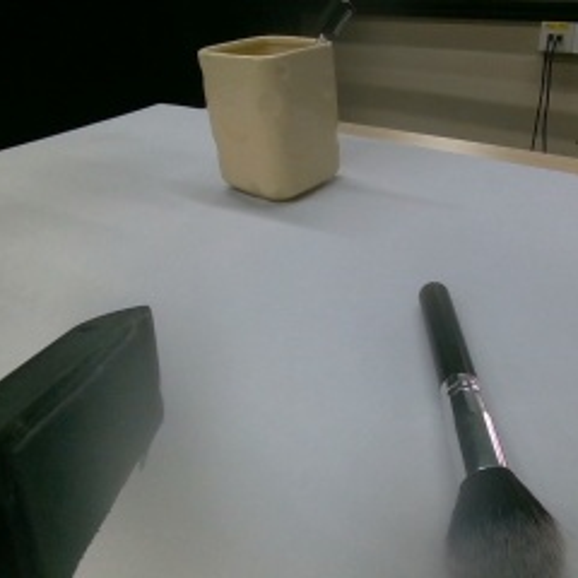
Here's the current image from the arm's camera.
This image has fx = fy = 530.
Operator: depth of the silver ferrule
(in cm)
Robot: 19.9 centimetres
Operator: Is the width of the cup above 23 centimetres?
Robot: No
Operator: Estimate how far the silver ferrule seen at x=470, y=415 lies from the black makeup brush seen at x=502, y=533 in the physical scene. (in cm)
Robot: 5.4 centimetres
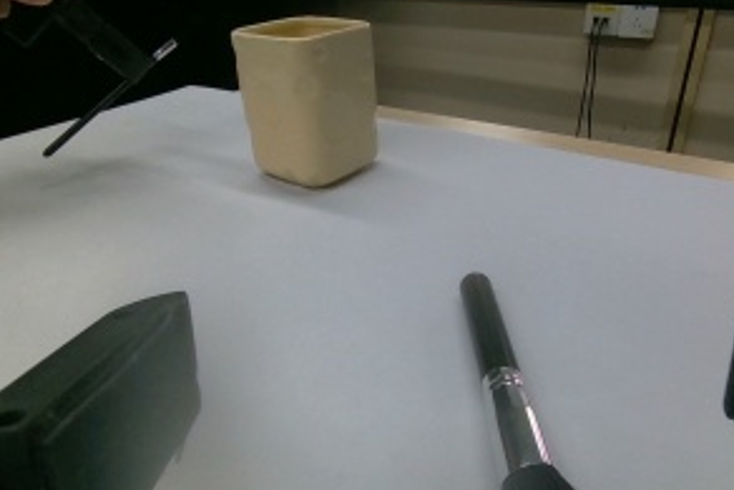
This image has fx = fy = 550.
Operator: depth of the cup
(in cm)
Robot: 35.6 centimetres
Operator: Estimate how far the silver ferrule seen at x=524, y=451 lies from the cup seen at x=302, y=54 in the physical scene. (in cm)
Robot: 28.7 centimetres
